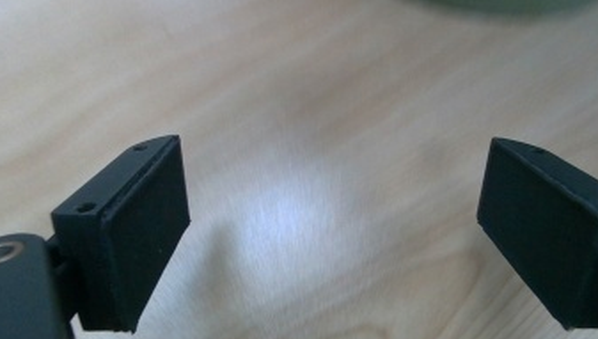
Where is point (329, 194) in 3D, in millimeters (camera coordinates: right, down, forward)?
(10, 8, 124)

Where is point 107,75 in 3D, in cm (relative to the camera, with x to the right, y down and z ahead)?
(-7.2, -3.6, 14.7)

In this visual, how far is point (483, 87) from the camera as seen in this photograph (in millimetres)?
141

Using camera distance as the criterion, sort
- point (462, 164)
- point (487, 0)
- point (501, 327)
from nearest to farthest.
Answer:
1. point (501, 327)
2. point (462, 164)
3. point (487, 0)

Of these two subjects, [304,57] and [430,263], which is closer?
[430,263]

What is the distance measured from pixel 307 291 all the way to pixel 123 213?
0.198ft

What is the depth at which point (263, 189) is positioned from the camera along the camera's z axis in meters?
0.125

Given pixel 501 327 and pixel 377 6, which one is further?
pixel 377 6

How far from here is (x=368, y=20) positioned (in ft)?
0.514

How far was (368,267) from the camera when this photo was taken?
0.113 meters

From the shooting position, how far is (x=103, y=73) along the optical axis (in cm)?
14.8

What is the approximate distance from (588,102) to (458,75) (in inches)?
1.87

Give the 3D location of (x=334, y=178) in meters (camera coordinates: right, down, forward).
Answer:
(0.012, 0.003, 0.126)

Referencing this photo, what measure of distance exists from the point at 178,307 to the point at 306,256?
1.54 inches

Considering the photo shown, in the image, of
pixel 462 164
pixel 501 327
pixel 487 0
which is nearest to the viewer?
pixel 501 327

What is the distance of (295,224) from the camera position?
0.392 ft

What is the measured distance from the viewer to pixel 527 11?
15.0 centimetres

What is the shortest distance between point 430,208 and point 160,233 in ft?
0.265

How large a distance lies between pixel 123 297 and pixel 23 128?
0.103 metres

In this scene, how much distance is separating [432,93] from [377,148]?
3.2 cm

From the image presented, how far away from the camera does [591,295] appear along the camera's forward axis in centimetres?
6.9

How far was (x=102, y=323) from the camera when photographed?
6.8 cm
